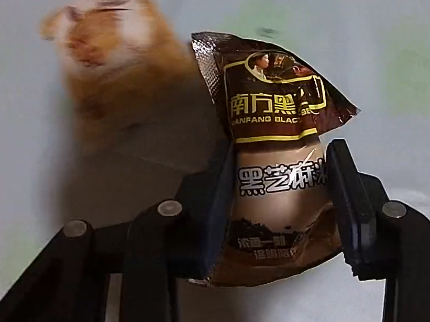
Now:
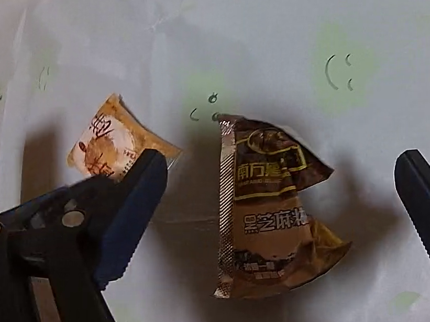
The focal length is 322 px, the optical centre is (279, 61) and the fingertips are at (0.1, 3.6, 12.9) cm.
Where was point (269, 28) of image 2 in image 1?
out of view
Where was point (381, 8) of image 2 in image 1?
out of view
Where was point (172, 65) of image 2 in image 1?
out of view
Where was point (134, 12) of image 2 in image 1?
out of view
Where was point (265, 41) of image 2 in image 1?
[345, 2]
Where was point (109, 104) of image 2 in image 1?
out of view
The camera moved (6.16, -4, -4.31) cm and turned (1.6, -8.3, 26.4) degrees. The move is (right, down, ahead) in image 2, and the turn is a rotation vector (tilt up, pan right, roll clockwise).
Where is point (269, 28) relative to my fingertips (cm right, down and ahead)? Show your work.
Same point in image 1: out of view, so can't triangulate
Depth ≈ 24.4 cm
Right of the camera = (x - centre x) · depth / focal length = (269 - 279) · 24.4 / 322 = -0.8 cm
Down from the camera = (y - centre y) · depth / focal length = (28 - 61) · 24.4 / 322 = -2.5 cm
Offset = (right, down, depth) - fingertips = (-0.8, -2.5, 24.4) - (0.1, 3.6, 12.9) = (-0.9, -6.1, 11.5) cm
Between the fingers? no
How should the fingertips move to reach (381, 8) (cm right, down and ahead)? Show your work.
Same point in image 1: out of view, so can't triangulate
Depth ≈ 22.7 cm
Right of the camera ≈ 7.5 cm
Down from the camera ≈ -3.9 cm
Offset = (right, down, depth) - fingertips = (7.5, -3.9, 22.7) - (0.1, 3.6, 12.9) = (7.4, -7.5, 9.8) cm
Between the fingers? no
